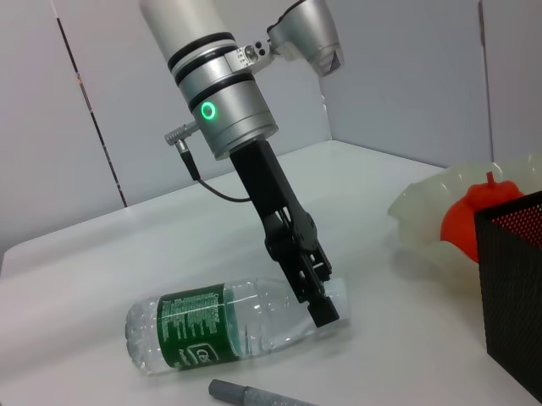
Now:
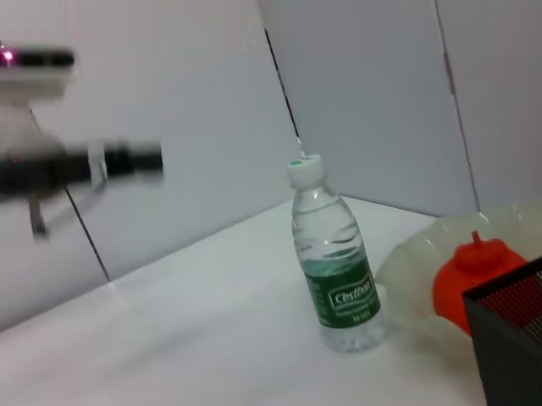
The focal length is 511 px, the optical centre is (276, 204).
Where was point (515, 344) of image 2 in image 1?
[521, 254]
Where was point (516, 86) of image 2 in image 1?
out of view
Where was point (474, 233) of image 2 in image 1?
[489, 173]
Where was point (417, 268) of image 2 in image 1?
[429, 207]
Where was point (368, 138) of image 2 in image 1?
[391, 87]
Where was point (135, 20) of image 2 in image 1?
out of view
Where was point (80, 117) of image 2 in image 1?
[110, 41]
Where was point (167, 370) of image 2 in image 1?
[183, 282]
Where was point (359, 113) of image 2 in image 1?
[385, 62]
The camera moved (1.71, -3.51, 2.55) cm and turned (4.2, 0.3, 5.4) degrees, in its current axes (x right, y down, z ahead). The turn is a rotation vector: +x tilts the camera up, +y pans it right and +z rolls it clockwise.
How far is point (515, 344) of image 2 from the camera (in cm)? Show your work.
Match in image 1: (521, 254)
Lens distortion: small
Corrected for the turn = (521, 254) rotated by (-4.2, -0.3, -5.4) degrees = (525, 269)
Parallax in y = 269 - 344 = -75 px
Pixels from centre = 269 - 204 = 65 px
Depth = (focal length · move down - pixels from centre · move ahead) / parallax = (511 · (-3.51) - 65 · 2.55) / (-75) = (-1793.61 - 165.75) / (-75) = -1959.36 / (-75) = 26.1 cm
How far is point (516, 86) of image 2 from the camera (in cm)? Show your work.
Match in image 1: out of view, so can't triangulate
Depth ≈ 49.5 cm
